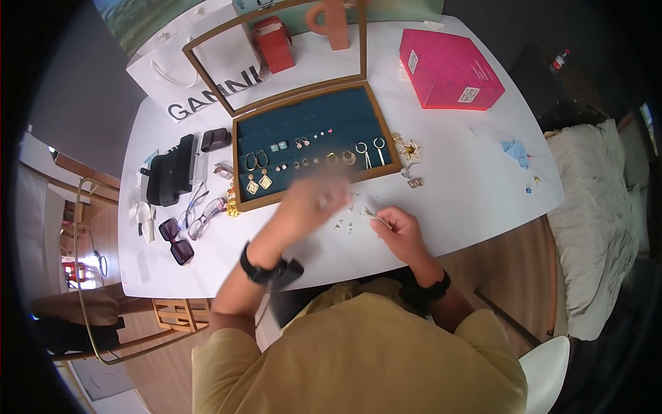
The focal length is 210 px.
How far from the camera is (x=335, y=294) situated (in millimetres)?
463

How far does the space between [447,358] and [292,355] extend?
197 millimetres

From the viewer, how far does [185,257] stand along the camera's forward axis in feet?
1.371

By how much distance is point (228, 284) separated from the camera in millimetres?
298

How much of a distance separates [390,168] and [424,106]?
0.208 m

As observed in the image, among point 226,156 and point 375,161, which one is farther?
point 226,156

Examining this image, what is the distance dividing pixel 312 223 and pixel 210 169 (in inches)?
14.67

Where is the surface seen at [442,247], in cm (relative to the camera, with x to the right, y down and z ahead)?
(21.5, 8.0, 40.8)

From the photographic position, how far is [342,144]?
0.431 m

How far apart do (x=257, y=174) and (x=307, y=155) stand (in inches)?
4.53

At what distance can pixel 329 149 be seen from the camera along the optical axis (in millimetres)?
428

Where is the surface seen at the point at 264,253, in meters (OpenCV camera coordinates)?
(-0.106, 0.060, 0.276)

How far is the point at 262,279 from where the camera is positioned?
30.5 cm

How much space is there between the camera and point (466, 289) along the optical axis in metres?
1.036

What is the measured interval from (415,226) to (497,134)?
0.396 m

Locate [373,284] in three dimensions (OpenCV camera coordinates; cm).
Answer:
(7.5, 17.2, 46.3)

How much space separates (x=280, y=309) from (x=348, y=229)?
0.359m

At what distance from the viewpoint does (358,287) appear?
1.499 feet

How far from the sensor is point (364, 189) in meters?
0.433
